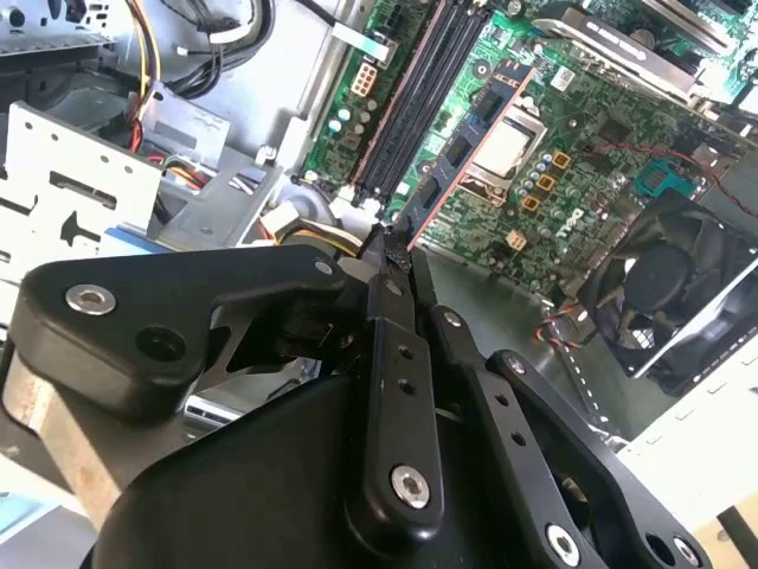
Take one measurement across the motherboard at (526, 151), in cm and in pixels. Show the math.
Actual span: about 28.1 cm
Edges: (313, 151), (746, 151)
Span in pixels = 746 - 313 = 433 px
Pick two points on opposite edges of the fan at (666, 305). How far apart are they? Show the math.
Actual span: about 9.1 cm
Edges: (619, 361), (731, 230)
Span in pixels = sqrt((731 - 619)^2 + (361 - 230)^2) = 172 px
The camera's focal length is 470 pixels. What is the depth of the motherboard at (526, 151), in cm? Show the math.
Depth = focal length * actual span / span in pixels = 470 * 28.1 / 433 = 30.5 cm
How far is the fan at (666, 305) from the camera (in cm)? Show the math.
Depth = focal length * actual span / span in pixels = 470 * 9.1 / 172 = 24.9 cm
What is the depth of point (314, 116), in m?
0.335
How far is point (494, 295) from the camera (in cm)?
37.4
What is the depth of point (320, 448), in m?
0.071
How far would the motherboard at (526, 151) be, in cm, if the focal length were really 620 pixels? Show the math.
Depth = focal length * actual span / span in pixels = 620 * 28.1 / 433 = 40.2 cm
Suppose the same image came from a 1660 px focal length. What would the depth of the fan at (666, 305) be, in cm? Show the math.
Depth = focal length * actual span / span in pixels = 1660 * 9.1 / 172 = 87.8 cm
